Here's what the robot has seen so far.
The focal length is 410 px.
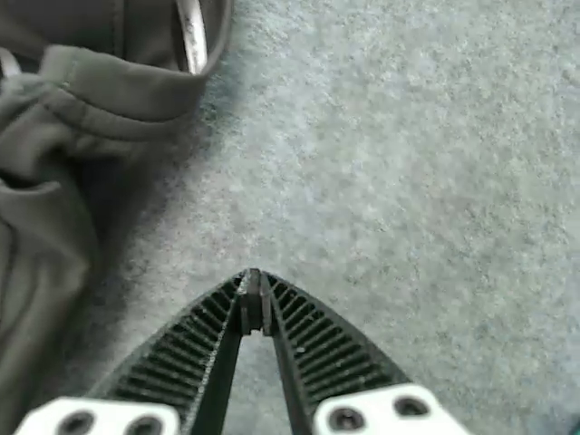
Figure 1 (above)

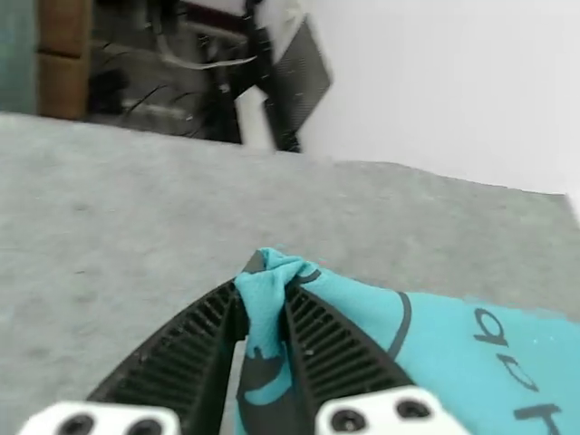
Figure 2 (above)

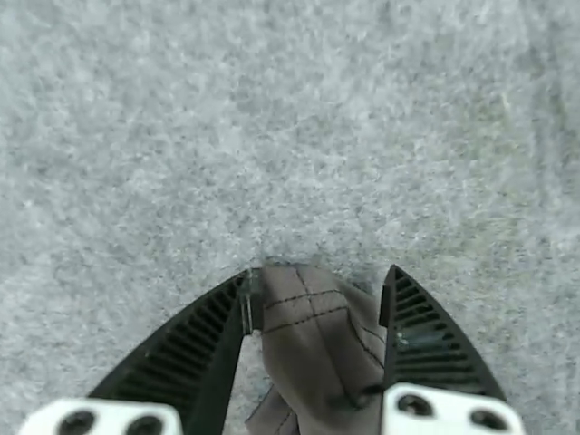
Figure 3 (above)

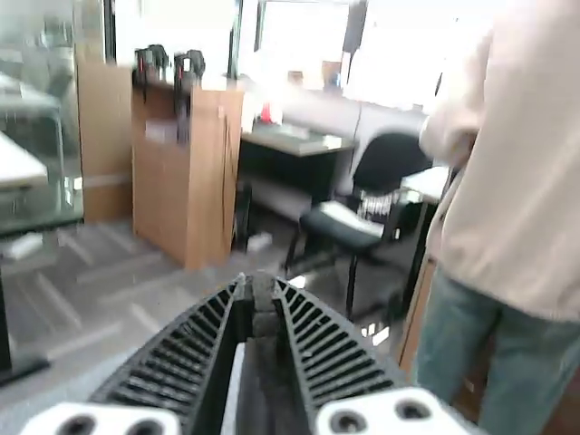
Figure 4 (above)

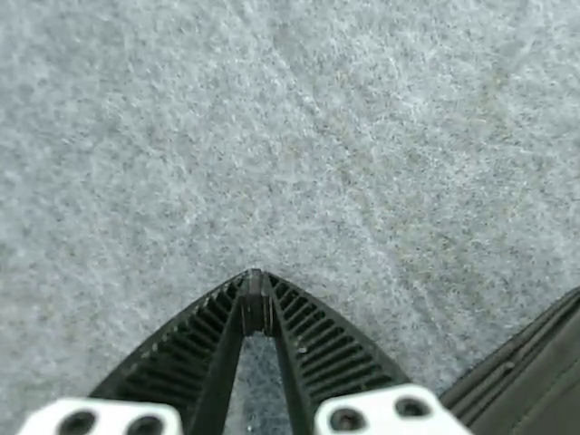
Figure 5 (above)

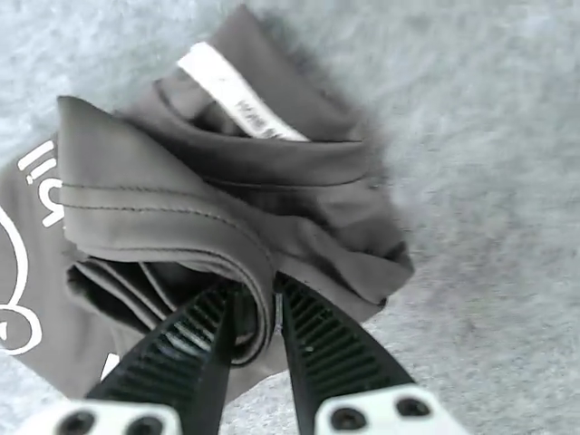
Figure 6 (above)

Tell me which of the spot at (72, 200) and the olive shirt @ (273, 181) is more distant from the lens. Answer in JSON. {"result": "olive shirt @ (273, 181)"}
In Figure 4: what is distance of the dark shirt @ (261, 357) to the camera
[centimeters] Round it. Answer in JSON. {"result_cm": 12}
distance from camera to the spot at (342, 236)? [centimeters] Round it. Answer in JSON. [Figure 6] {"result_cm": 17}
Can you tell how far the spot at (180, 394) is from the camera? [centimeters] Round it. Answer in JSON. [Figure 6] {"result_cm": 8}
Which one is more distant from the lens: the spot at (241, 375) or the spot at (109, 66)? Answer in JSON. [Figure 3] {"result": "spot at (241, 375)"}
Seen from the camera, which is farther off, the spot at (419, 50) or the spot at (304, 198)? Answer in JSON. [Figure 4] {"result": "spot at (304, 198)"}
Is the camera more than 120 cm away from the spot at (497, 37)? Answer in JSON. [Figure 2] {"result": false}
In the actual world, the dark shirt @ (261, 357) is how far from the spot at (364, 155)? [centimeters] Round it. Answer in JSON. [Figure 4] {"result_cm": 220}
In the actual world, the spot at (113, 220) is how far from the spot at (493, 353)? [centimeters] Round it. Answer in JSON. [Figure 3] {"result_cm": 14}
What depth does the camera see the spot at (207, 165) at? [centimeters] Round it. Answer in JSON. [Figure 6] {"result_cm": 15}
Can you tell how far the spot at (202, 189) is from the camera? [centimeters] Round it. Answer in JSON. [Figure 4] {"result_cm": 207}
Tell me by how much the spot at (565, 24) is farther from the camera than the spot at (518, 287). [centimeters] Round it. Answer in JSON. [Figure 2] {"result_cm": 21}
